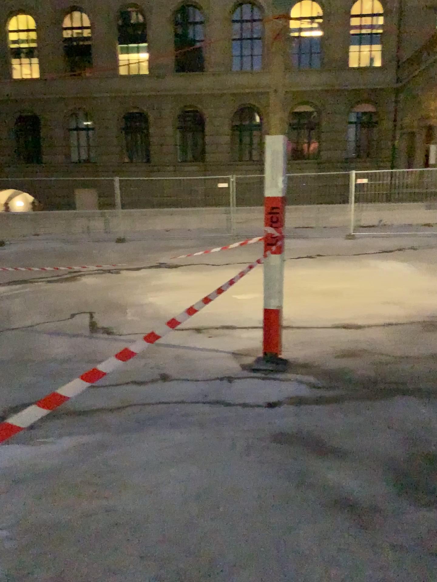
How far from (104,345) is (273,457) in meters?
2.53

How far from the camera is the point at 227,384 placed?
4.00 m

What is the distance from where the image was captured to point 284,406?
3543mm

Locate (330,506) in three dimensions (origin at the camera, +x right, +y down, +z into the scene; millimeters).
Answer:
(560, 1108, 2406)

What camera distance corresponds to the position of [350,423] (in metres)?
3.25

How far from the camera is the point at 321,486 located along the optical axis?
257cm

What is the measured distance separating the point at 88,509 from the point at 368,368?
2661 millimetres

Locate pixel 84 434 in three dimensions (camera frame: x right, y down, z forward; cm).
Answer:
(-89, 100, 323)

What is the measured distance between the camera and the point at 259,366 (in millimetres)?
4312

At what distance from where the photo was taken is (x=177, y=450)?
2998mm

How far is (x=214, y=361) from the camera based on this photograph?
4.45 metres

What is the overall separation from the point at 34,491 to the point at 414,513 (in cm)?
198

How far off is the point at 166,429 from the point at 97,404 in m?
0.68

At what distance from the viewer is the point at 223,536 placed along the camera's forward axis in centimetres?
223

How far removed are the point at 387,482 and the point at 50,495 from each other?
181cm

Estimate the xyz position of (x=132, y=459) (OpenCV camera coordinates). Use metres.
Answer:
(-0.52, 1.06, 2.92)

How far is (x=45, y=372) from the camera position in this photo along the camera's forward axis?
436 cm
